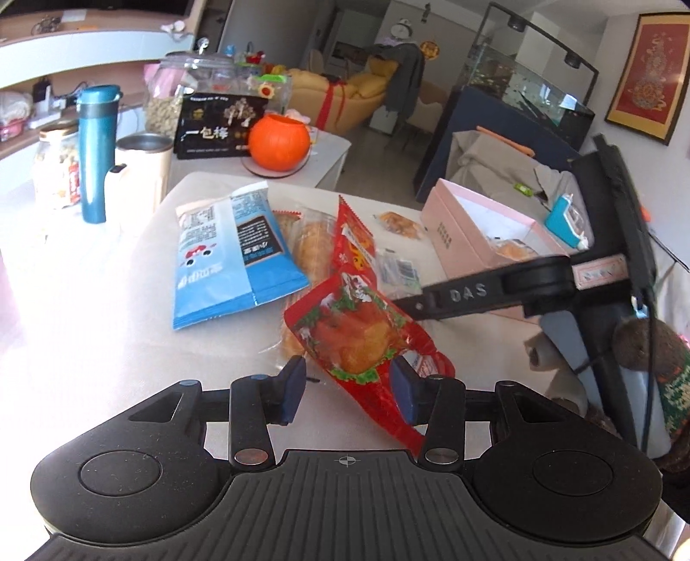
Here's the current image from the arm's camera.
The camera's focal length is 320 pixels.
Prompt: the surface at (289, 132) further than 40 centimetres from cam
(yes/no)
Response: yes

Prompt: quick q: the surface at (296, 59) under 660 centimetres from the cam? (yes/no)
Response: yes

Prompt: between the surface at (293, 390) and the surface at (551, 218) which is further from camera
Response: the surface at (551, 218)

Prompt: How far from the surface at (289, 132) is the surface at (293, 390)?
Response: 69.4 centimetres

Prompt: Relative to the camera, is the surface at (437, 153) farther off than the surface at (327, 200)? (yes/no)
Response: yes

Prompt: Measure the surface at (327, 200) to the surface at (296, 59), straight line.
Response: 501.3 centimetres

